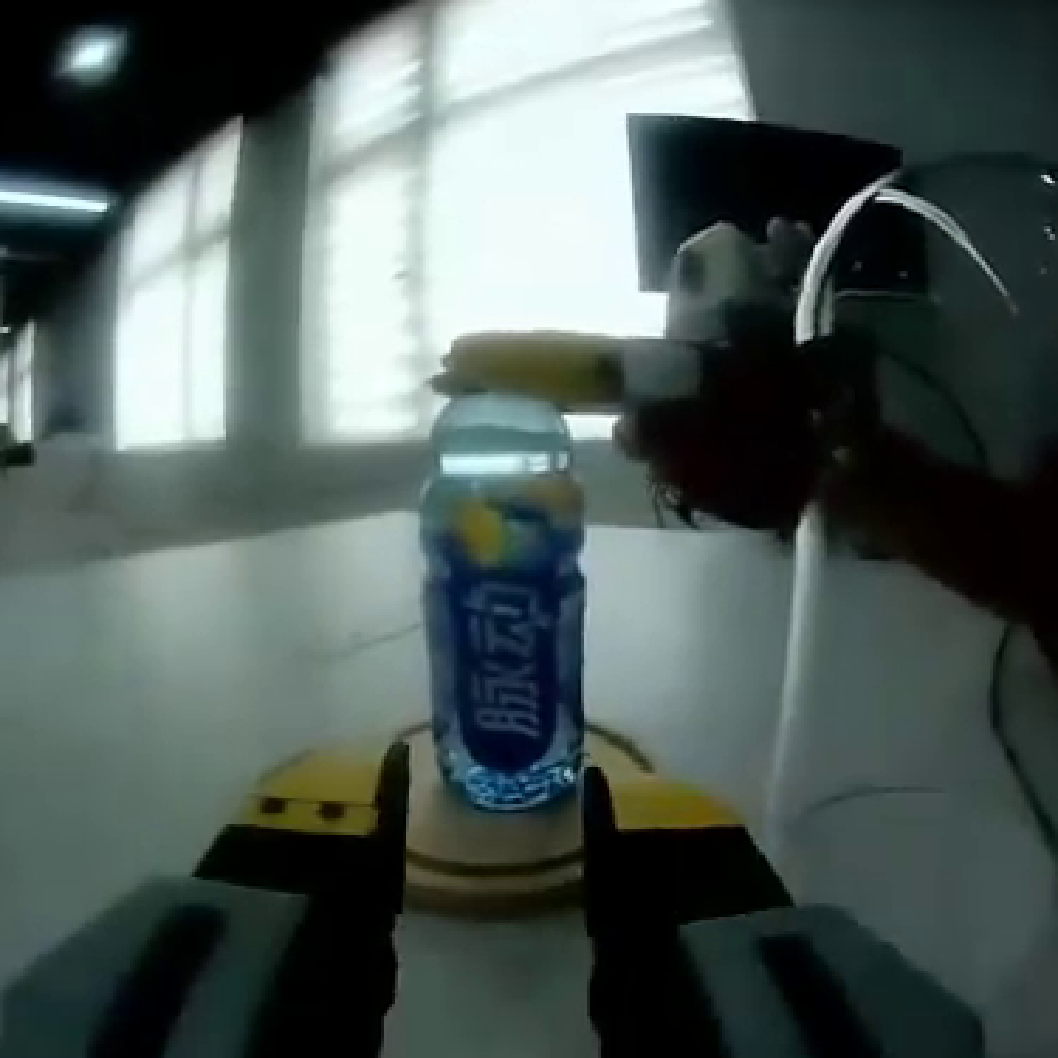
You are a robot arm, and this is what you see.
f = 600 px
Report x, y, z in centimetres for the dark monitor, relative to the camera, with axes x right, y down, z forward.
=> (37.7, -61.7, 99.1)
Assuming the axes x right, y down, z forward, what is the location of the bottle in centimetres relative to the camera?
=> (-0.4, 0.4, 22.8)
